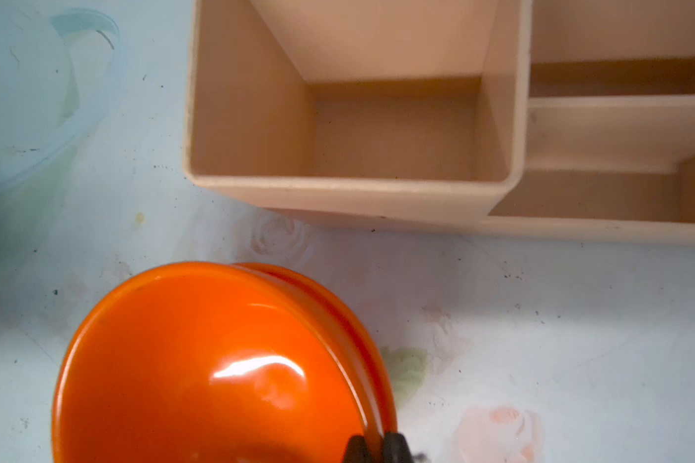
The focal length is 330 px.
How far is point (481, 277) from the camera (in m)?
0.168
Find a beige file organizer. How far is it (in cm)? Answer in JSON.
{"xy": [368, 114], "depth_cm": 17.4}
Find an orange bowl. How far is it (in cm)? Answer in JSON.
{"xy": [223, 381], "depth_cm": 12.9}
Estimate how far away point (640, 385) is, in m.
0.153
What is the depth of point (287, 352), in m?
0.128
